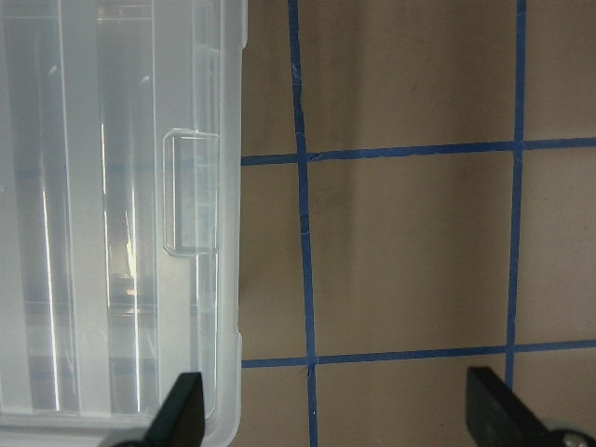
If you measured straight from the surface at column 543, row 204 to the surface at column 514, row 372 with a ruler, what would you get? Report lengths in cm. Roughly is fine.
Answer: ~21cm
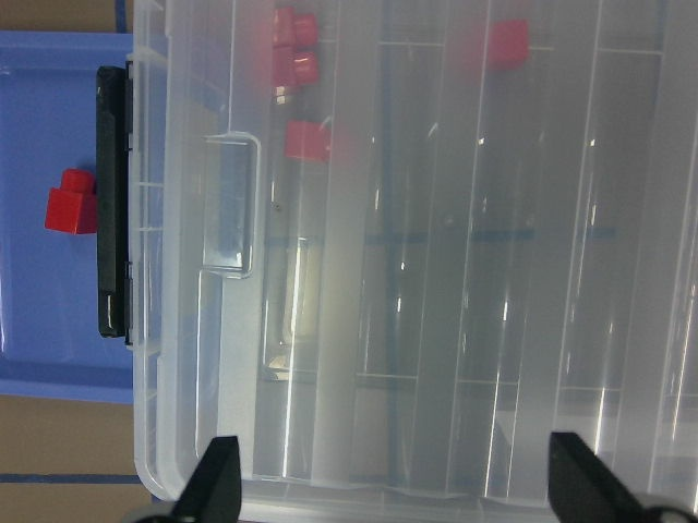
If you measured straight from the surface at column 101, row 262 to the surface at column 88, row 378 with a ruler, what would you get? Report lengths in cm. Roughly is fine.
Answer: ~20cm
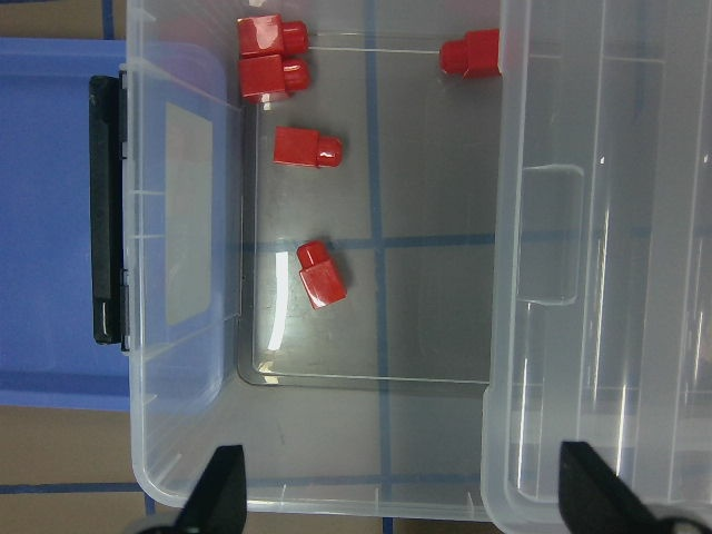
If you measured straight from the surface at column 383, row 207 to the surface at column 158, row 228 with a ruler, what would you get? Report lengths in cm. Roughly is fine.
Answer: ~21cm
